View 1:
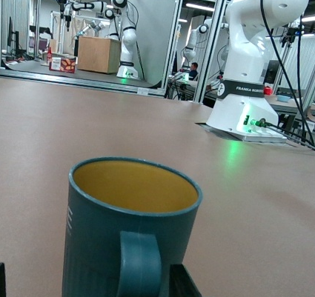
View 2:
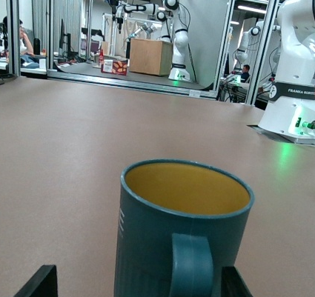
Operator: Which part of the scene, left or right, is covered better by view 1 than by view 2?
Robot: right
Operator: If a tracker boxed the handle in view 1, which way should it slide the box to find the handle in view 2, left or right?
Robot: right
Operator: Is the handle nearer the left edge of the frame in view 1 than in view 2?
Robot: yes
